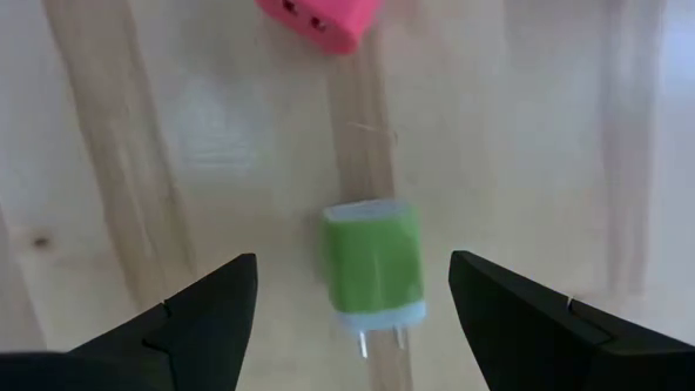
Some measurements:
[request] Is a 0.0091 m forward movement of the gripper going to overshoot the pink-and-white plug adapter with the fingertips? Return a boolean.
[reply] false
[request] Horizontally, is the pink-and-white plug adapter on the left of the gripper? Return a boolean.
[reply] true
[request] In the frame, which way do you look from the pink-and-white plug adapter to find the green charger cube at pixel (371, 234): down or up?
[reply] down
